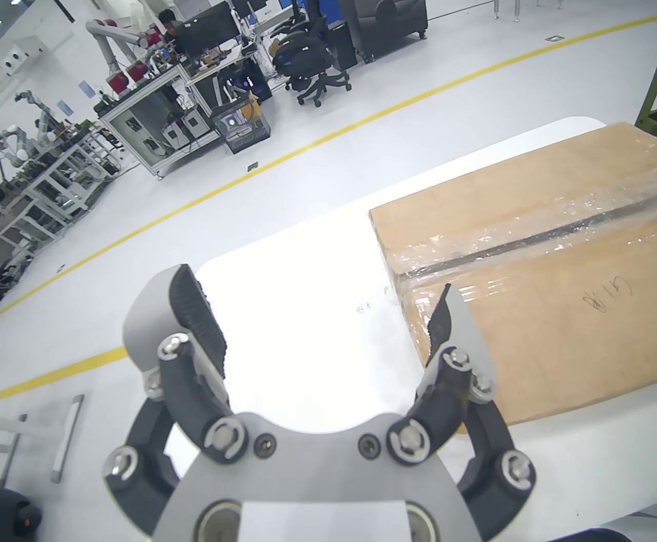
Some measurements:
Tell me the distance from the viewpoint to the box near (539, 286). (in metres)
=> 0.18 metres
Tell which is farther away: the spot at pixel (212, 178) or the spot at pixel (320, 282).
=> the spot at pixel (212, 178)
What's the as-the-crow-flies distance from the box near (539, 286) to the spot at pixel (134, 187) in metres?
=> 4.33 metres
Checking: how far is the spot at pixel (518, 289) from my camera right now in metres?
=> 0.19 metres
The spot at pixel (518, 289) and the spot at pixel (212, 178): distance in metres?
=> 2.80 metres
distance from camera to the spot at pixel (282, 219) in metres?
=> 1.68 metres
